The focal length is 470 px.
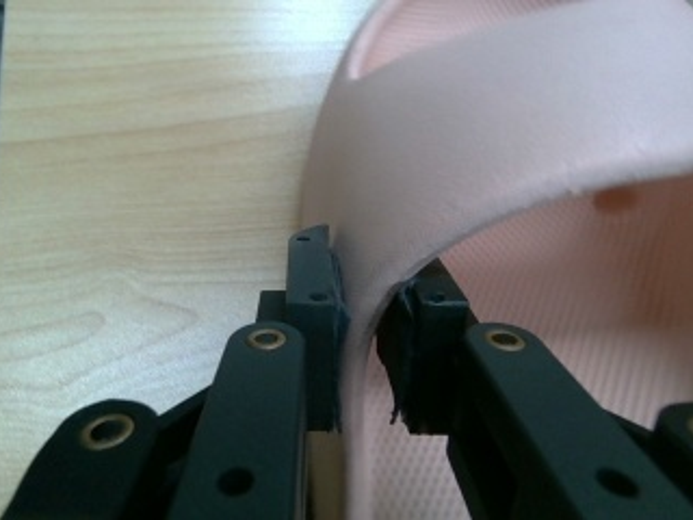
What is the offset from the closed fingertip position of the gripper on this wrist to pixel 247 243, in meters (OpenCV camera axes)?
(-0.031, -0.007, 0.033)

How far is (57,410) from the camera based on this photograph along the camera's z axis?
11.4cm

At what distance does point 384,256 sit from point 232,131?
9.8cm

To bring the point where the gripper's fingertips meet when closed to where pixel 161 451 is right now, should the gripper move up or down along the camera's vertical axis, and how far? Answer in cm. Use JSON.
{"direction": "down", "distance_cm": 2.3}

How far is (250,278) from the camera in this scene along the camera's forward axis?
0.141 meters

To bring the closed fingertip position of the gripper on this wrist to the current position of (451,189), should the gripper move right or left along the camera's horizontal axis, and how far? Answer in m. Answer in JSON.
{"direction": "right", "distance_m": 0.017}

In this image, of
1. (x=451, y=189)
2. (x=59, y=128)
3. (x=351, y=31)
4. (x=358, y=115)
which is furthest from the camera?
(x=351, y=31)

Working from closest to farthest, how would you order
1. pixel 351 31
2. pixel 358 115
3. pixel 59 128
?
pixel 358 115 → pixel 59 128 → pixel 351 31

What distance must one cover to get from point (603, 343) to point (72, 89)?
196 mm

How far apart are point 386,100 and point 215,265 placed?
0.070 meters

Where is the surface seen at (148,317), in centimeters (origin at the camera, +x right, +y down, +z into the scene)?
(-5.6, 1.6, 12.9)

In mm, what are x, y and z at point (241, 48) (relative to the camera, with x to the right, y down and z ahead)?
(-40, -81, 176)

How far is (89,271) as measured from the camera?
0.424 feet

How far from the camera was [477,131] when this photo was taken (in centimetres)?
8.6

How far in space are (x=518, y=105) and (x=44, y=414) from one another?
0.421 ft

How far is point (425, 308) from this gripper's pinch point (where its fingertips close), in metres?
0.035

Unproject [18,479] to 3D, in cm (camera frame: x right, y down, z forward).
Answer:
(-7.9, 5.3, 10.6)

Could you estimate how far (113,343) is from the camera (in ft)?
0.405

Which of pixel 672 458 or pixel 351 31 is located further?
pixel 351 31

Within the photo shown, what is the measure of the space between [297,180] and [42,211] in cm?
8.0

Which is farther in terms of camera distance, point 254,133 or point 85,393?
point 254,133

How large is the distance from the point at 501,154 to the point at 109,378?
10.9 centimetres

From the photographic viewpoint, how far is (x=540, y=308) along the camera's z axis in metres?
0.161

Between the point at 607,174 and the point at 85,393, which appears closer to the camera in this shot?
the point at 607,174

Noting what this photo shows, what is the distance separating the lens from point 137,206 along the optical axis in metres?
0.141

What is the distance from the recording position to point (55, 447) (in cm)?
5.3

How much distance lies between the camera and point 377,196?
0.304 ft
